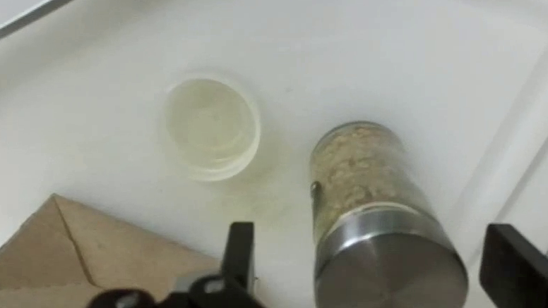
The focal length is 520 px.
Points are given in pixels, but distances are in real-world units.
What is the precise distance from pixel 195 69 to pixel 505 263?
0.14m

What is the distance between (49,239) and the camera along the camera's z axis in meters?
0.22

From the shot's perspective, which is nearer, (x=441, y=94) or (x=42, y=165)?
(x=441, y=94)

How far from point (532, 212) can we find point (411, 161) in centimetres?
10.0

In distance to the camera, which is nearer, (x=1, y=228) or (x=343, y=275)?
(x=343, y=275)

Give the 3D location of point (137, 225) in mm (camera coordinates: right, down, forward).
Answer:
(-68, 36, 255)

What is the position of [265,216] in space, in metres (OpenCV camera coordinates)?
(-0.004, 0.031, 0.250)

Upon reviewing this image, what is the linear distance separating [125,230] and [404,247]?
0.15m

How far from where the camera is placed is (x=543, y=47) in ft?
0.70

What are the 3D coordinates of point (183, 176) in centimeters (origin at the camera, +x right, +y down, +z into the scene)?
(-4.2, 1.1, 24.3)

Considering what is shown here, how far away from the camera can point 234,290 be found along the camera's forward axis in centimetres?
11.6

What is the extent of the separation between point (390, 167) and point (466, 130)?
0.215 feet

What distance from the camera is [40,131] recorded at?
0.779ft

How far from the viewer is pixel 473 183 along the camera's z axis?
23.9cm

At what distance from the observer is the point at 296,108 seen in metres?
0.23

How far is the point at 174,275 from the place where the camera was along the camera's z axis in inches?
9.18

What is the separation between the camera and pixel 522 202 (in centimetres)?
28.3

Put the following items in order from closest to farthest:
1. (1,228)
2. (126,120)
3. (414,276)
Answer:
(414,276) < (126,120) < (1,228)

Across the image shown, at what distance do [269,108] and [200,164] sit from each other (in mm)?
41

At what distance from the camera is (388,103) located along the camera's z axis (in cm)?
22.5

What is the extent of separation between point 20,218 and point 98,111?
7.6 centimetres

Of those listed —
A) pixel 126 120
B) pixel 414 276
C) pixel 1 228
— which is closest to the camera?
pixel 414 276

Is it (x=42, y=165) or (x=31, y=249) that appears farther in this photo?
(x=42, y=165)
